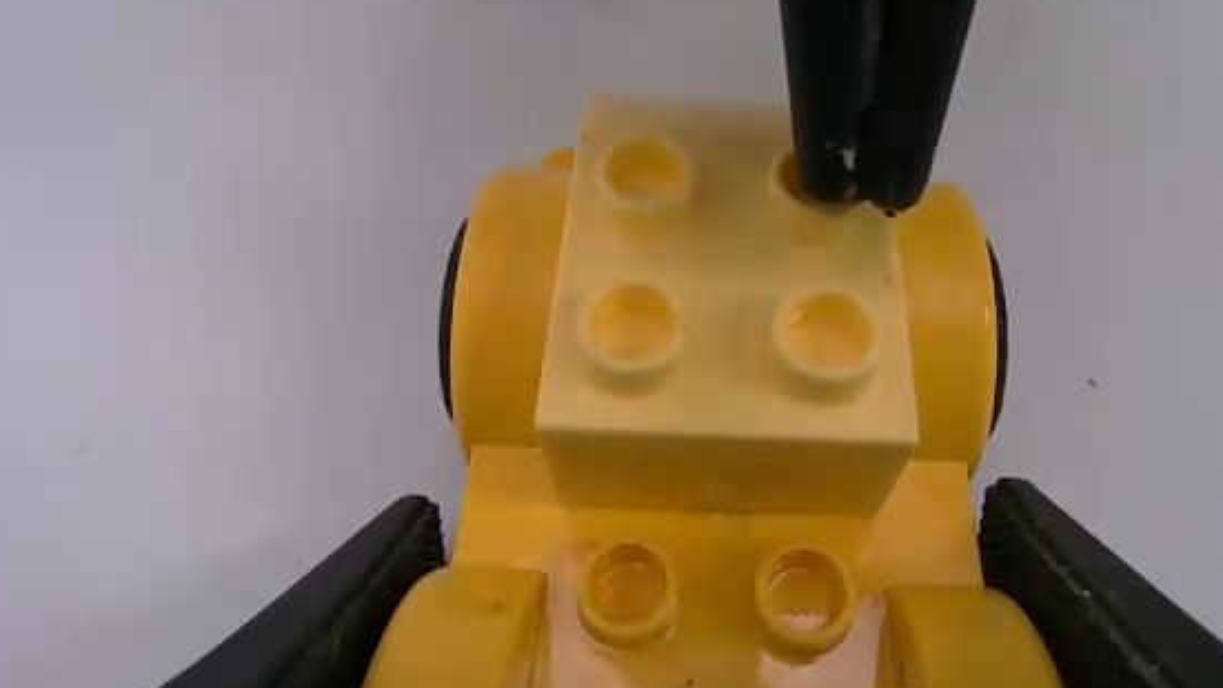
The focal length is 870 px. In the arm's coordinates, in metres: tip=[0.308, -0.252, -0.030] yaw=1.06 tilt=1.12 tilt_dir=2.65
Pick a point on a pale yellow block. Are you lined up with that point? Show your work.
Pale yellow block: at (729, 429)
Spot straight below the gripper: (707, 540)
Gap right in the picture ≈ 0.003 m
Gap up in the picture ≈ -0.001 m
Picture right, in the arm's axes = (cos(yaw), sin(yaw)) = (cos(1.06), sin(1.06)) = (0.489, 0.872)
Picture up, in the arm's axes = (-sin(yaw), cos(yaw)) = (-0.872, 0.489)
Move = gap right × picture right + gap up × picture up = 0.003 × (0.489, 0.872) + (-0.001) × (-0.872, 0.489) = (0.002, 0.002) m
Goal = tip + move = (0.308, -0.252) + (0.002, 0.002) = (0.310, -0.250) m
Length of the move = √(0.002² + 0.002²) = 0.003 m
Lined up (within 0.02 m)? 0.003 < 0.02, so yes
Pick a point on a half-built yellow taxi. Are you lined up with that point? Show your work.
Half-built yellow taxi: at (507, 331)
Spot straight below the gripper: (707, 540)
Gap right in the picture ≈ -0.019 m
Gap up in the picture ≈ 0.013 m
Picture right, in the arm's axes = (cos(yaw), sin(yaw)) = (cos(1.06), sin(1.06)) = (0.489, 0.872)
Picture up, in the arm's axes = (-sin(yaw), cos(yaw)) = (-0.872, 0.489)
Move = gap right × picture right + gap up × picture up = -0.019 × (0.489, 0.872) + 0.013 × (-0.872, 0.489) = (-0.021, -0.010) m
Goal = tip + move = (0.308, -0.252) + (-0.021, -0.010) = (0.287, -0.262) m
Length of the move = √((-0.021)² + (-0.010)²) = 0.023 m
Lined up (within 0.02 m)? 0.023 ≥ 0.02, so no
